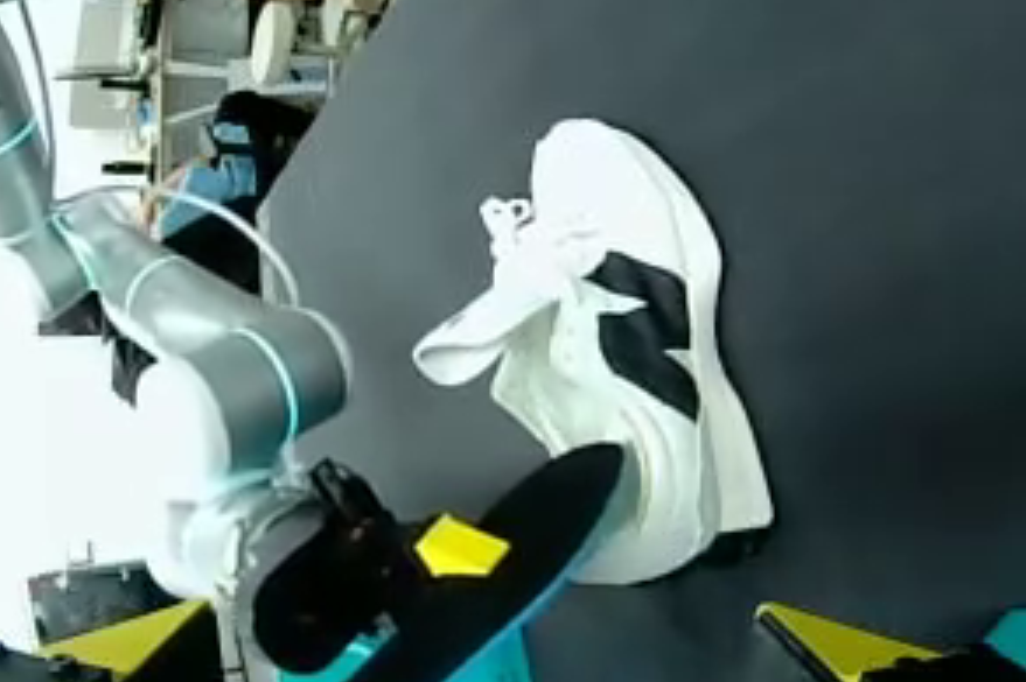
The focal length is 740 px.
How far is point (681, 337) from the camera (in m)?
0.401
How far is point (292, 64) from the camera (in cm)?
285.4
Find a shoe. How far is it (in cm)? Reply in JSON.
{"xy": [590, 323], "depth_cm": 39.1}
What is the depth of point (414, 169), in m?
0.752
